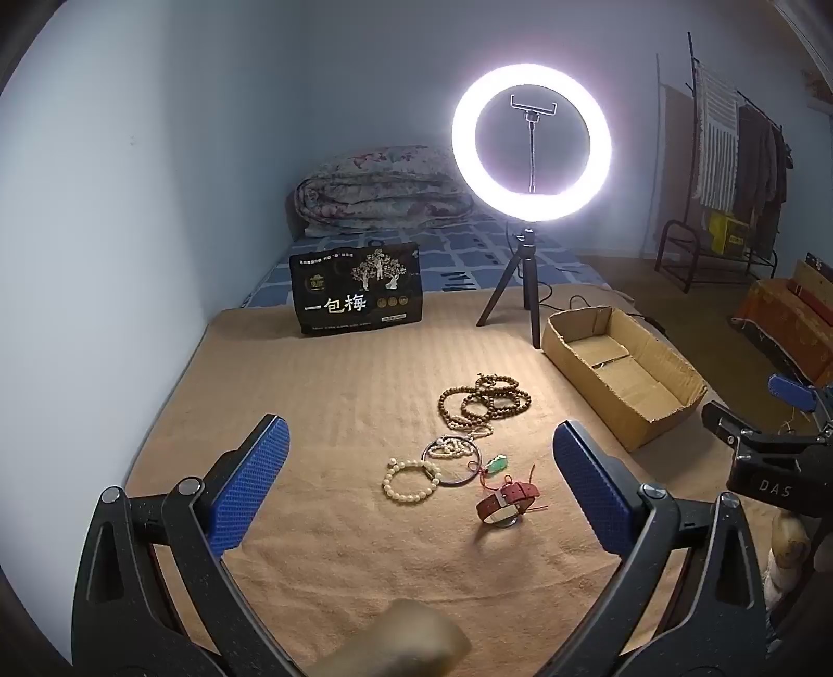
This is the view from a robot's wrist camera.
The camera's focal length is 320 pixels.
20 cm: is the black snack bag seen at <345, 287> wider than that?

Nope

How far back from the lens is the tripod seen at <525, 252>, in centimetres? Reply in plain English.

The distance from the camera to the tripod seen at <525, 252> is 51.2 cm.

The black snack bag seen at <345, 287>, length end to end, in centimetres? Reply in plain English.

Judging from the image, the black snack bag seen at <345, 287> is about 23.4 cm long.

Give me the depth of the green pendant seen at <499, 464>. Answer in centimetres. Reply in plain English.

Relative to the camera, the green pendant seen at <499, 464> sits at a depth of 33.9 cm.

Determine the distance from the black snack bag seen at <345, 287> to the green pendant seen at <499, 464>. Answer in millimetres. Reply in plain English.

The actual distance between the black snack bag seen at <345, 287> and the green pendant seen at <499, 464> is close to 387 mm.

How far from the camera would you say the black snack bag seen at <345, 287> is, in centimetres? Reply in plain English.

Relative to the camera, the black snack bag seen at <345, 287> sits at a depth of 55.8 cm.

